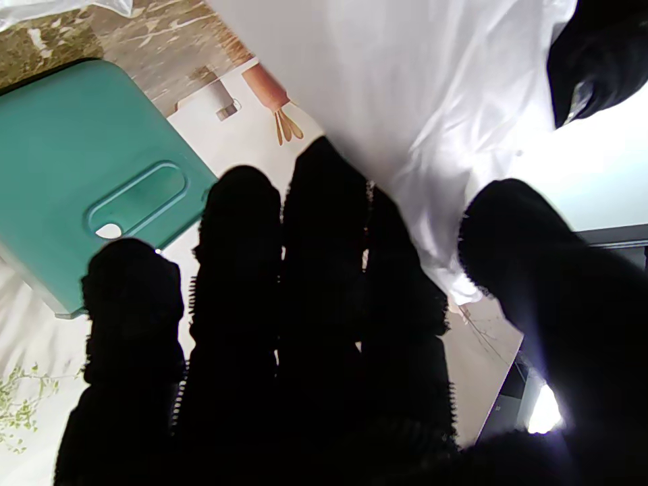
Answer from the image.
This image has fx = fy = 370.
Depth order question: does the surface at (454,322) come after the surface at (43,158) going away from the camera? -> yes
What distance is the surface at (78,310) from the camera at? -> 9.8 inches
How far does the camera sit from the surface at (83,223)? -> 9.4 inches
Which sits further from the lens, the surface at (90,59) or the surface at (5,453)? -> the surface at (5,453)
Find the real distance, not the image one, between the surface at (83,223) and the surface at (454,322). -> 38.3 inches
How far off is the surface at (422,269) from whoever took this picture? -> 4.0 inches
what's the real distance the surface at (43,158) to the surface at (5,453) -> 20.3 inches
